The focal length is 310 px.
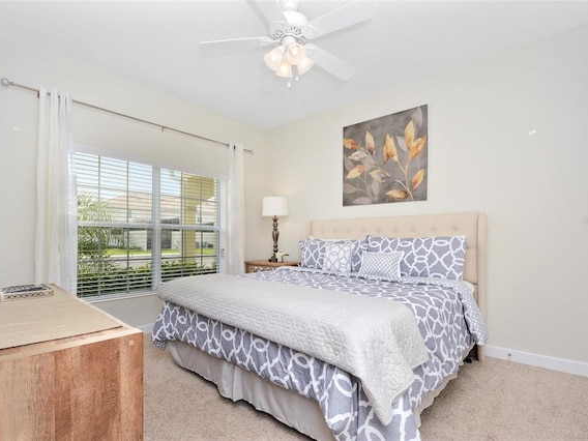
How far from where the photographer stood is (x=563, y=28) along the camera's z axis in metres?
2.47

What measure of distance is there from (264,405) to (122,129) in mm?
2901

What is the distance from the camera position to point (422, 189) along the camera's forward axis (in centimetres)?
318

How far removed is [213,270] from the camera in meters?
4.05

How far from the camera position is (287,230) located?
4.42 meters

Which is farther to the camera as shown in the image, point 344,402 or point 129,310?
point 129,310

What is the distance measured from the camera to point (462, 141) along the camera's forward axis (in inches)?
117

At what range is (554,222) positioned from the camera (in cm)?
252

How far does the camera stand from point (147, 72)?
309 centimetres

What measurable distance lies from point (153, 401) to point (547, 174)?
3.32 m

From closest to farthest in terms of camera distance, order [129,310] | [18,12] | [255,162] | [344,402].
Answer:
[344,402], [18,12], [129,310], [255,162]

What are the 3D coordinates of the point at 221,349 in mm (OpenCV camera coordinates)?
(-456, 804, 1954)

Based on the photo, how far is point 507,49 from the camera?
2741 millimetres

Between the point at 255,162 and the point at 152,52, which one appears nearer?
the point at 152,52

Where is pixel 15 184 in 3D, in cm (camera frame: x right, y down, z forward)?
(-227, -29, 252)

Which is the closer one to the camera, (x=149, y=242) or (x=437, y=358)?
(x=437, y=358)

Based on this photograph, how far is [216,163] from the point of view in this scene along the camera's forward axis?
4.06m

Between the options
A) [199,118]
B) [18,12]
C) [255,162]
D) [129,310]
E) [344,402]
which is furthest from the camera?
[255,162]

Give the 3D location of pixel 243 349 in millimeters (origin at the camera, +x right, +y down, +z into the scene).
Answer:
(-291, 745, 1813)

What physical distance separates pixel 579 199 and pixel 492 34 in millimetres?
1443

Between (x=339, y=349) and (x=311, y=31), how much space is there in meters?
1.83

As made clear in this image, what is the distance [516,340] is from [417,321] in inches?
63.2

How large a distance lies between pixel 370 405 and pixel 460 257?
1.71 metres
